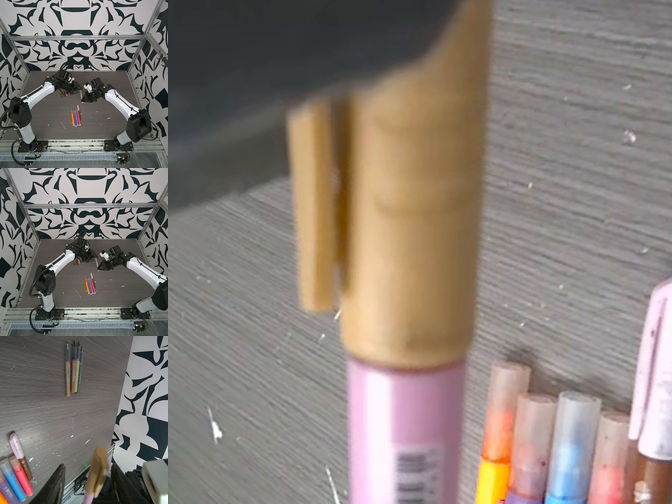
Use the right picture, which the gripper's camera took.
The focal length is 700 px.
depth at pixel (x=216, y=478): 0.407 metres
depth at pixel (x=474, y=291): 0.064 metres
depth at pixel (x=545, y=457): 0.254 metres
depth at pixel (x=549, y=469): 0.253 metres
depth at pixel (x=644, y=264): 0.246 metres
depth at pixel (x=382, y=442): 0.064 metres
